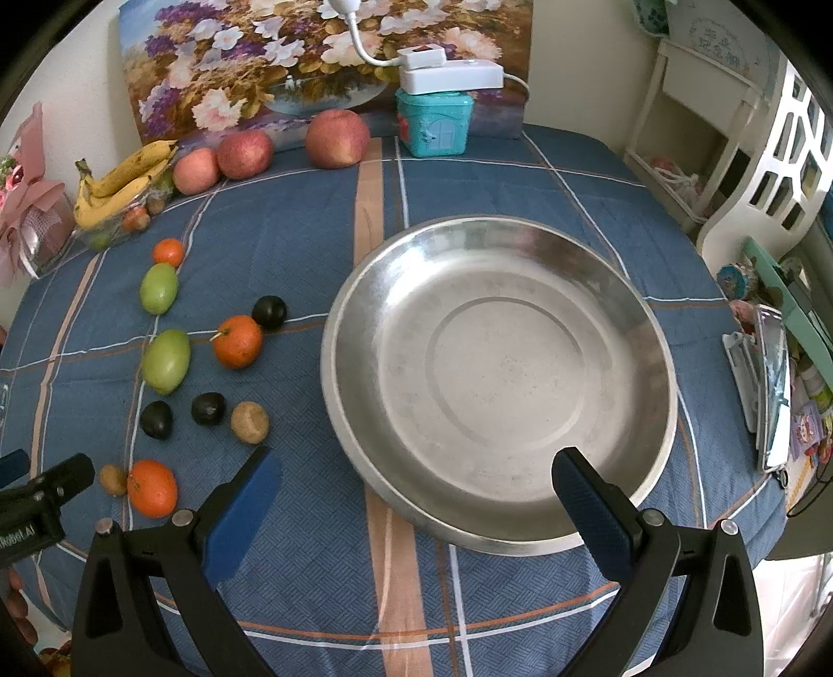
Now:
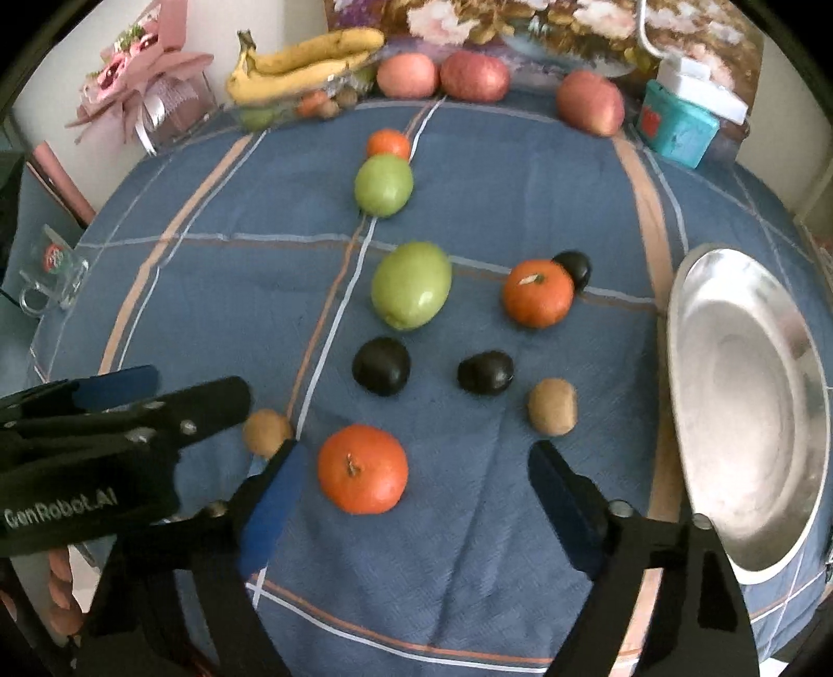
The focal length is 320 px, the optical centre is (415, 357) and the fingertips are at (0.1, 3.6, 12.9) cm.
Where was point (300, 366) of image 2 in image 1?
[126, 433]
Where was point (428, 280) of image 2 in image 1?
[170, 356]
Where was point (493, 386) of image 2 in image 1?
[207, 419]
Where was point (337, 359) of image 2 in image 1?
[140, 423]
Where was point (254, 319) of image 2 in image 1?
[102, 408]
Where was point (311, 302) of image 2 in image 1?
[128, 387]
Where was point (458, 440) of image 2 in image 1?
[203, 461]
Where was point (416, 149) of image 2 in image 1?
[191, 244]
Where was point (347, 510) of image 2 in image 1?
[145, 515]
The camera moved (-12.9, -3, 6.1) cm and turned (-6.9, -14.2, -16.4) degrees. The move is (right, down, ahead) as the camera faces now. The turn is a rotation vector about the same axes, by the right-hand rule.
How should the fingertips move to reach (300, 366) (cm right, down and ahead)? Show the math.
In image 1: (126, 433)
Lens distortion: too large to triangulate
Depth: about 17.2 cm
Right of the camera: about -6.5 cm
Down from the camera: about 0.5 cm
Offset = (right, down, depth) - fingertips = (-6.5, 0.5, 17.2) - (0.1, 3.6, 12.9) = (-6.6, -3.1, 4.3) cm
Is that point where the fingertips would close? no
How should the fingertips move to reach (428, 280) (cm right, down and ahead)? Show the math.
In image 1: (170, 356)
Lens distortion: too large to triangulate
Depth: about 15.2 cm
Right of the camera = (x - centre x) * depth / focal length = (428 - 415) * 15.2 / 320 = 0.6 cm
Down from the camera = (y - centre y) * depth / focal length = (280 - 357) * 15.2 / 320 = -3.7 cm
Offset = (right, down, depth) - fingertips = (0.6, -3.7, 15.2) - (0.1, 3.6, 12.9) = (0.5, -7.3, 2.3) cm
Is that point where the fingertips would close? no
